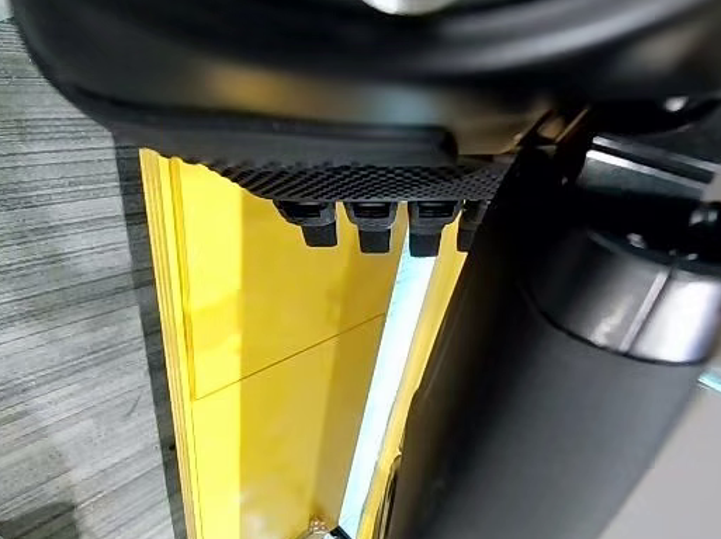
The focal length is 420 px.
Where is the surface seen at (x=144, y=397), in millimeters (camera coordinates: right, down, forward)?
(-445, 269, 933)

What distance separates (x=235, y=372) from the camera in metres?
0.732

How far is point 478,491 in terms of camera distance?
0.076 metres

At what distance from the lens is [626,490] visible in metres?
0.072

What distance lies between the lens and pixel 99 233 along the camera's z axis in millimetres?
723

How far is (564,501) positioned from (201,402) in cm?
71.8

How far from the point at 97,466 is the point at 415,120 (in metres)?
1.118

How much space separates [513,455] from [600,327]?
0.094 feet

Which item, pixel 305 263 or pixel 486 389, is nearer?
pixel 486 389

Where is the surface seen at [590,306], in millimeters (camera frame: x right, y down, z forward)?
(34, 5, 59)

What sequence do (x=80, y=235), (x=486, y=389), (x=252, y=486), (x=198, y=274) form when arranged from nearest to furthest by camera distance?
(x=486, y=389), (x=198, y=274), (x=80, y=235), (x=252, y=486)

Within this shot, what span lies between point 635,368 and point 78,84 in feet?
0.283

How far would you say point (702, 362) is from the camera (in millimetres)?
61

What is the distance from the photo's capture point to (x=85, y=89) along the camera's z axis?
0.059 meters

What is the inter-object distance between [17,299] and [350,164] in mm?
801

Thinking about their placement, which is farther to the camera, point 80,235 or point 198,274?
point 80,235

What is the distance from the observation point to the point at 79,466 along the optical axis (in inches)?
35.46

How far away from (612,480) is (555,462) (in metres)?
0.012

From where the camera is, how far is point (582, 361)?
62 mm

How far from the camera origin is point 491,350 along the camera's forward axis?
0.071 m

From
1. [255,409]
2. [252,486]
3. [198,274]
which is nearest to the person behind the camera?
[198,274]

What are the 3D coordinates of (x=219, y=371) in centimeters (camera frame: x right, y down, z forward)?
(-22.2, 16.4, 70.6)

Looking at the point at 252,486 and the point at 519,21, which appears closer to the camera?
the point at 519,21
